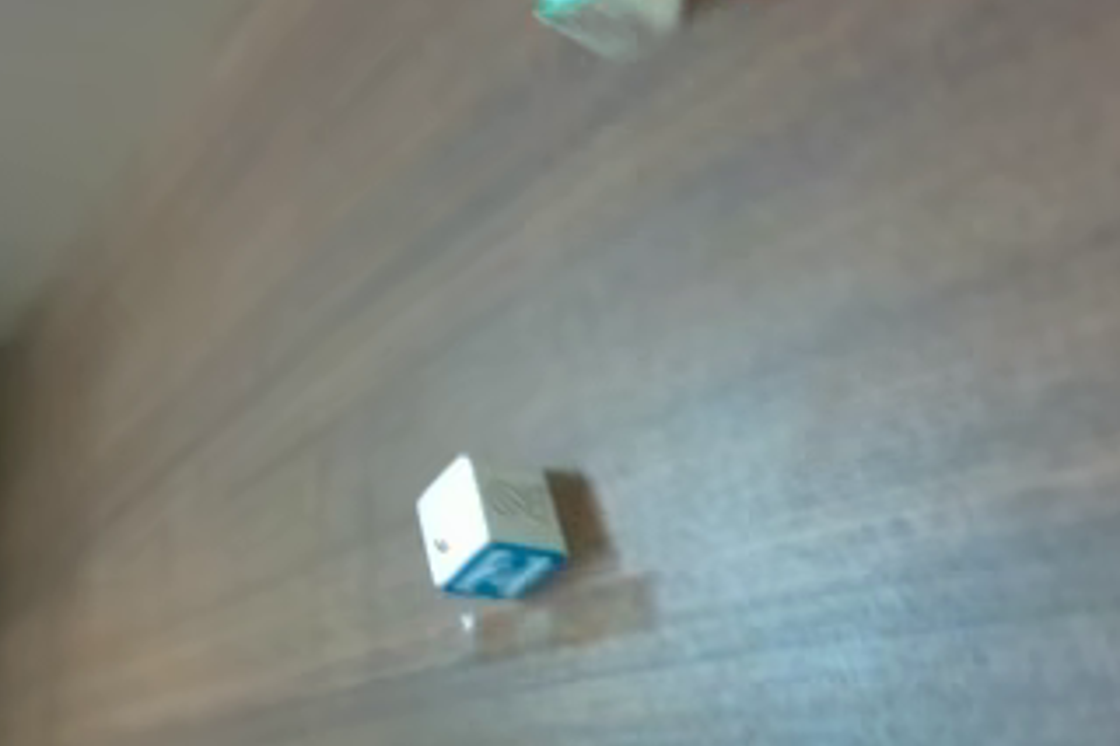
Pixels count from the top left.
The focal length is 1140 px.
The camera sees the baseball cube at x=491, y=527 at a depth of 0.32 m.
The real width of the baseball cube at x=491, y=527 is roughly 0.04 m.
